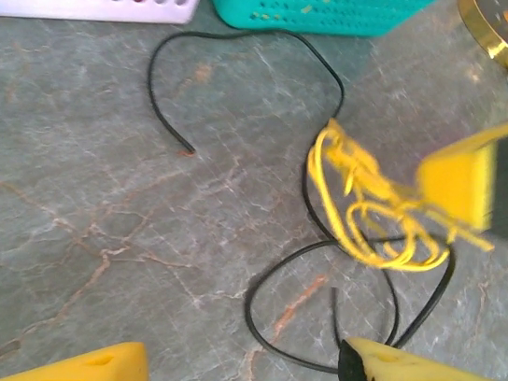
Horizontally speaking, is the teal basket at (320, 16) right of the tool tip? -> Yes.
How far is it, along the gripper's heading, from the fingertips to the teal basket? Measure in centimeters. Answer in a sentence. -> The approach depth from the fingertips to the teal basket is about 28.0 cm.
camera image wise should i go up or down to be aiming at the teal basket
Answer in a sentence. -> To face the teal basket head-on, the arm should shift in its camera frame up.
